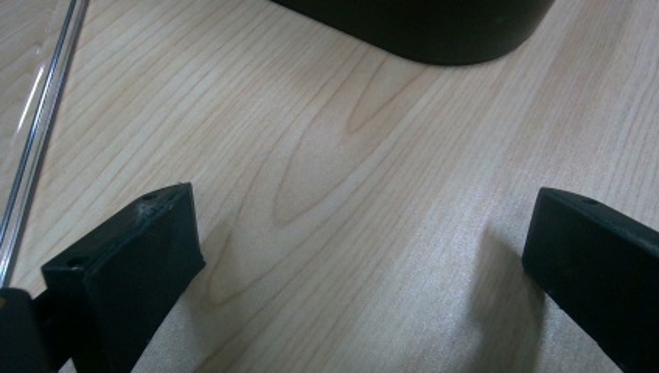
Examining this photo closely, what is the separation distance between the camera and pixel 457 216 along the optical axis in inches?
3.95

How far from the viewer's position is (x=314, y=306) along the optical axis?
9.0 cm

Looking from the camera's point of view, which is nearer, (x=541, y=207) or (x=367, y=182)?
(x=541, y=207)

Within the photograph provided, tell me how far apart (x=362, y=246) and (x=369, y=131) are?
39 mm

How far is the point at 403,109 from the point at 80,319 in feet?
0.338

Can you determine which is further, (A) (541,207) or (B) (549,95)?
(B) (549,95)

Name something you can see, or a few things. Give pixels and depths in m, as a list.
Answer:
- bare wooden table (327, 156): 0.109 m

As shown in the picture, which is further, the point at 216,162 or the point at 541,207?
the point at 216,162

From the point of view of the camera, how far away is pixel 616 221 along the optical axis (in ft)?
0.210

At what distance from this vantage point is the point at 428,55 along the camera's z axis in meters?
0.122

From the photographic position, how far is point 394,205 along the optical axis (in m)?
0.102

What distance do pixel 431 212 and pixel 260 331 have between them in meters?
0.059

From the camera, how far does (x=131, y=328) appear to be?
0.061 metres

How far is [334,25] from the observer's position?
5.19 inches

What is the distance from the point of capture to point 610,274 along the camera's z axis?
2.48 inches

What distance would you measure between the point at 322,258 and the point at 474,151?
61 millimetres

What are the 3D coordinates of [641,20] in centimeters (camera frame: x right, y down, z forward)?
(12.5, -6.7, 13.5)

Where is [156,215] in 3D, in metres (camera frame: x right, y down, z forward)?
(-0.035, 0.006, 0.067)
